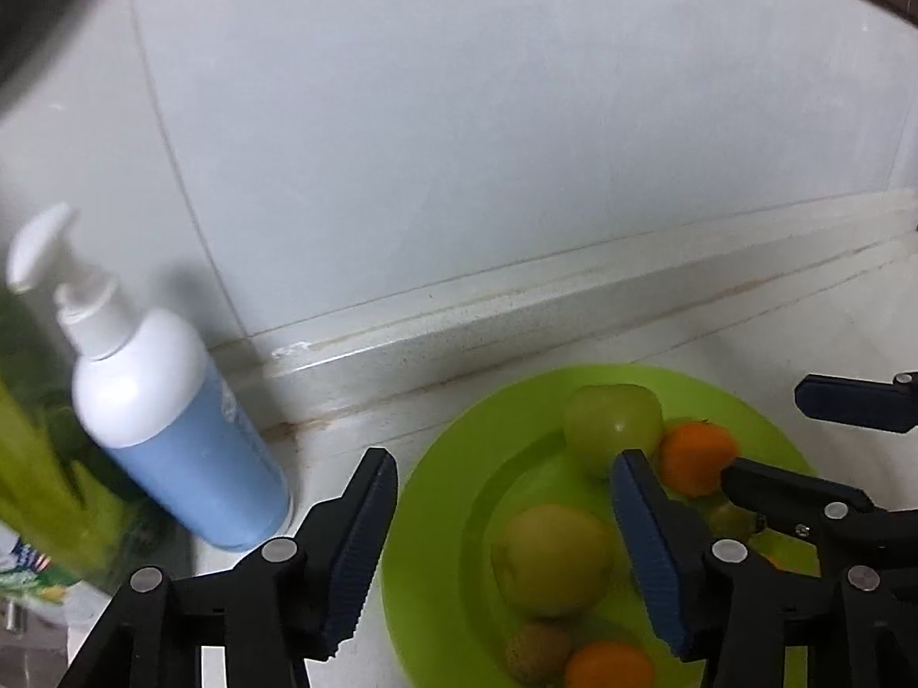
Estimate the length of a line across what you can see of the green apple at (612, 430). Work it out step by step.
Physical span ≈ 4.8 cm
Endpoints: (563, 434), (665, 427)
Span in pixels = √((665 - 563)² + (434 - 427)²) = 102 px
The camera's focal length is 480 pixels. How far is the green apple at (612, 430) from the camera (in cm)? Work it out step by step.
Depth = focal length · physical span / span in pixels = 480 · 4.8 / 102 = 22.6 cm
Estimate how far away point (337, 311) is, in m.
0.247
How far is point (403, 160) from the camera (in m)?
0.205
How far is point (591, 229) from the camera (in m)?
0.276
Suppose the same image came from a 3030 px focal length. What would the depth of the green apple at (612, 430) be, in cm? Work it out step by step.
Depth = focal length · physical span / span in pixels = 3030 · 4.8 / 102 = 142.6 cm
